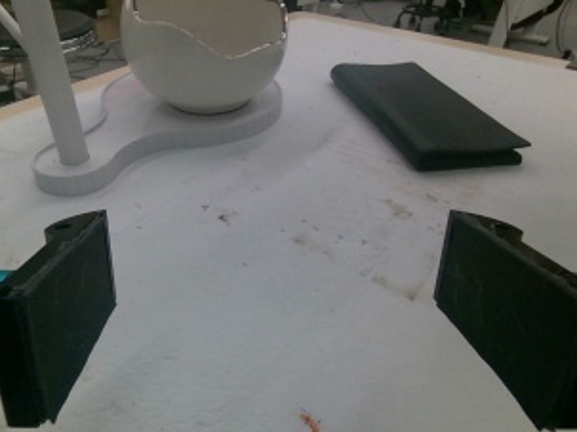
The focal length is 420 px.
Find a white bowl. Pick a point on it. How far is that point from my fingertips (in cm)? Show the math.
Where the fingertips would meet: pixel (273, 255), depth ~ 11.4 cm
White bowl: pixel (214, 27), depth ~ 38.2 cm
Forward = object depth - fingertip depth = 38.2 - 11.4 = 26.8 cm
Right of the fingertips ~ -3.2 cm
Down from the fingertips ~ -19.4 cm
Distance = sqrt(forward**2 + right**2 + down**2) = sqrt(26.8**2 + (-3.2)**2 + (-19.4)**2) = 33.2 cm
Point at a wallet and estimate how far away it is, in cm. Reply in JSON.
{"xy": [444, 134], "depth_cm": 31.8}
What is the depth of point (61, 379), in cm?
7.6
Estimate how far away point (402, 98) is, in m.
0.370
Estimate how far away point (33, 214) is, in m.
0.267
